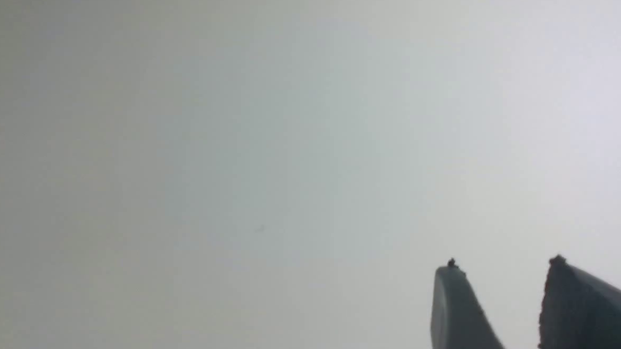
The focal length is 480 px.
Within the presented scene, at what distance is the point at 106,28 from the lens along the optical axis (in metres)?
0.478

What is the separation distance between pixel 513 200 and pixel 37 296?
46.8 centimetres

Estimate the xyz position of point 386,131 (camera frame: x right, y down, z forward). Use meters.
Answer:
(0.077, -0.043, 0.482)

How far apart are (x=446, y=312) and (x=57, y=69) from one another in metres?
0.485

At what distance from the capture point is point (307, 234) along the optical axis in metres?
0.467

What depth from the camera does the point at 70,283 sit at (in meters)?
0.453

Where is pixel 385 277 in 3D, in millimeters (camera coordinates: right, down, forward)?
(74, 101, 466)

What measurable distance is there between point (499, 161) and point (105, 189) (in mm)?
390

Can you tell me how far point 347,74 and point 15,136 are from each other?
32.6 cm

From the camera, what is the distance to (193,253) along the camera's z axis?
46.1 centimetres

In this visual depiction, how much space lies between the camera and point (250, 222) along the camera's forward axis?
466 millimetres

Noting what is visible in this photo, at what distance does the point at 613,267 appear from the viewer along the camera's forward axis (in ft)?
1.566

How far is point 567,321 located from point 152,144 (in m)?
0.431

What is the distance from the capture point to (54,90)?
47.0 cm

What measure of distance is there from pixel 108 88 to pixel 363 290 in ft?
1.041

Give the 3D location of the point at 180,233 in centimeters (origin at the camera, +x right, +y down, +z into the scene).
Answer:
(-12.5, 5.7, 46.2)

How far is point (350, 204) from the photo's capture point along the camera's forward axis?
1.549 feet

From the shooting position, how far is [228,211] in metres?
0.466
